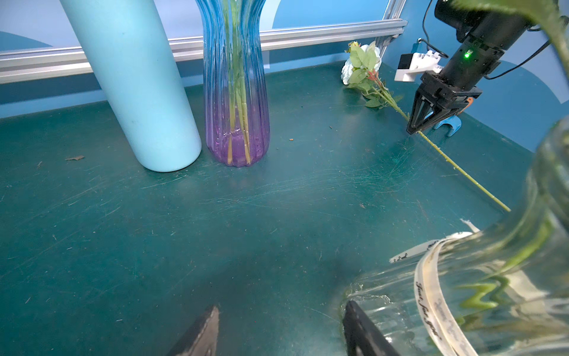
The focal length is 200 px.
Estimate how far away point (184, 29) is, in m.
0.391
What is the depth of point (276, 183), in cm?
31.1
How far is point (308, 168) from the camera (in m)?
0.336
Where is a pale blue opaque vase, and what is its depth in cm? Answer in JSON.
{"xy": [117, 27], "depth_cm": 17.4}
